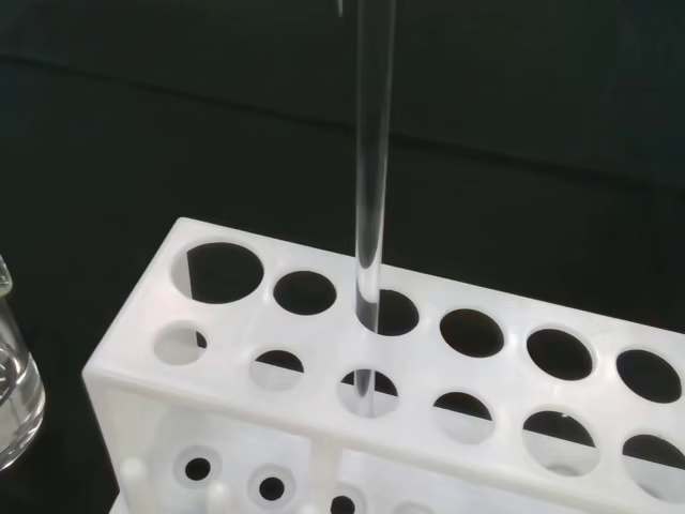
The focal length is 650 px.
What's the z-distance of the spot at pixel column 416, row 376 from the camera? A rough figure will do. Answer: 199 millimetres
Find the distance between the spot at pixel column 562, row 201 and the camera. A rough figure will do. Answer: 403 millimetres
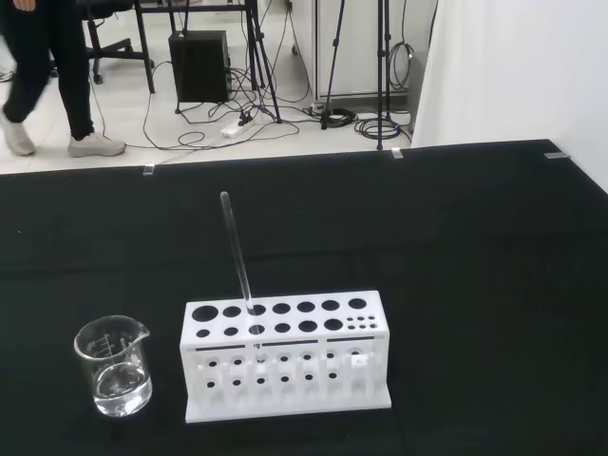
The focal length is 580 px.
What's the z-distance of the white test tube rack at column 286, row 357 from the camera? A rough figure will do. Answer: 649 millimetres
Find the distance between the spot at pixel column 470, row 84 and the camera. A rough figure will do. Answer: 1659 millimetres
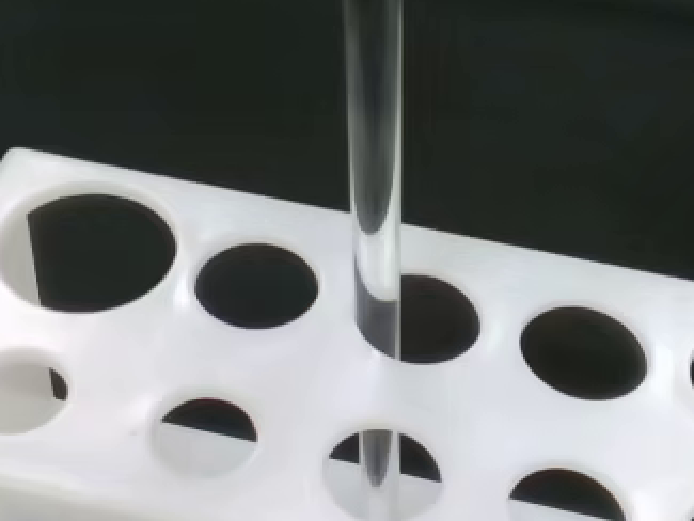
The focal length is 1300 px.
What's the z-distance of the spot at pixel column 564, row 282 from the camera? A rough figure will do. Answer: 230 millimetres
Find the distance between the spot at pixel column 477, row 485 and the camera. A rough figure will do. Answer: 201 millimetres
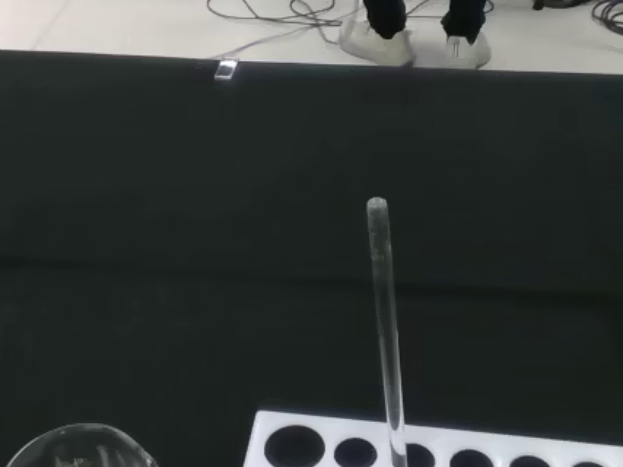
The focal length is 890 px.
What's the z-distance of the spot at pixel column 340, row 133 from the camera? A rough figure will do. Answer: 830 millimetres
Find the distance between the rod at column 384, row 324 and the camera. A rough figure will do. Answer: 374 millimetres
